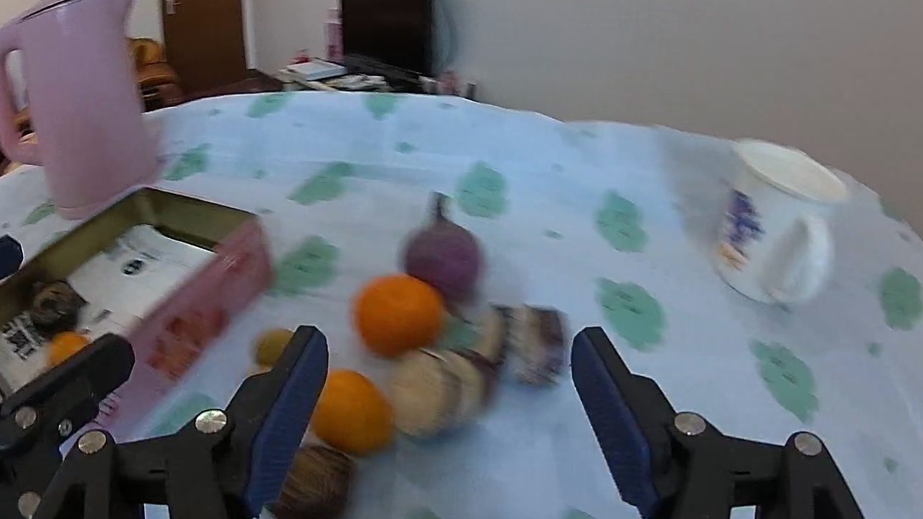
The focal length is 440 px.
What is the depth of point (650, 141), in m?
0.375
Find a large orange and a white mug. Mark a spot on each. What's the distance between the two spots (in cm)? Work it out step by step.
Large orange: pixel (400, 314), depth ≈ 21.4 cm
White mug: pixel (774, 243), depth ≈ 23.9 cm
Difference in the image plane ≈ 24.7 cm
Depth difference = 23.9 - 21.4 = 2.5 cm
Distance = √(difference in the image plane² + depth difference²) = √(24.7² + 2.5²) = 24.8 cm
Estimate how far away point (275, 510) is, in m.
0.133
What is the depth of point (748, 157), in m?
0.257
